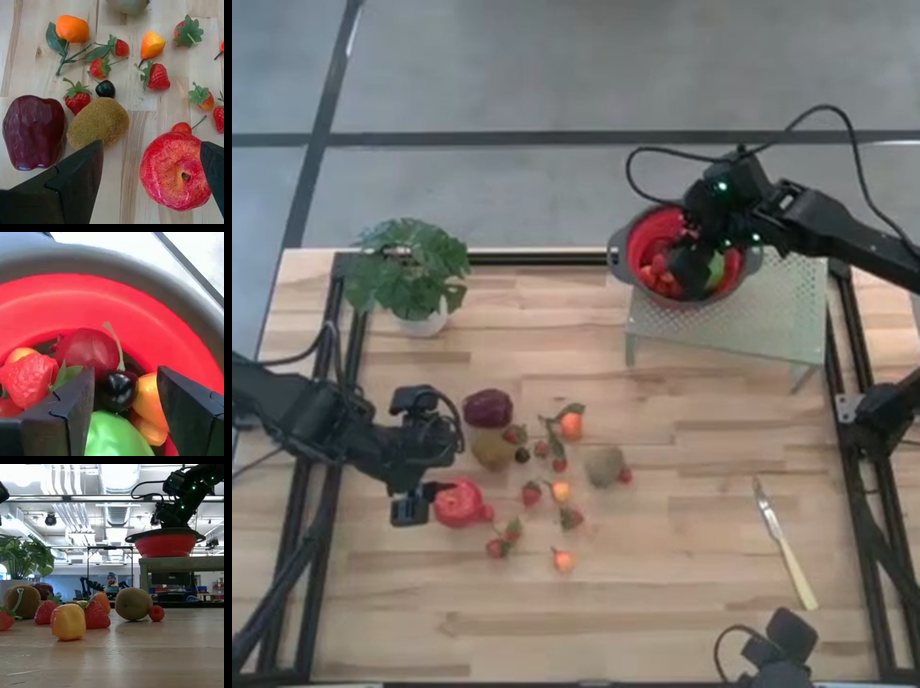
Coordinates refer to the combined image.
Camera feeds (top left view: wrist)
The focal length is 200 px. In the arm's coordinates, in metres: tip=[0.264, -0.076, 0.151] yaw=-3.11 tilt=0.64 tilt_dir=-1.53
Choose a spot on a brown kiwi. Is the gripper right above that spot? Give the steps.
Brown kiwi: pixel (99, 121)
Spot straight below the gripper: (145, 160)
Gap right in the image ≈ -0.048 m
Gap up in the image ≈ 0.040 m
Image right, in the arm's axes = (cos(yaw), sin(yaw)) = (cos(-3.11), sin(-3.11)) = (-1.000, -0.032)
Image up, in the arm's axes = (-sin(yaw), cos(yaw)) = (0.032, -1.000)
Move = gap right · image right + gap up · image up = -0.048 · (-1.000, -0.032) + 0.040 · (0.032, -1.000) = (0.049, -0.038) m
New position = tip + move = (0.264, -0.076) + (0.049, -0.038) = (0.313, -0.114) m
Length of the move = √(0.049² + (-0.038)²) = 0.062 m
Lined up (within 0.02 m)? 0.062 ≥ 0.02, so no
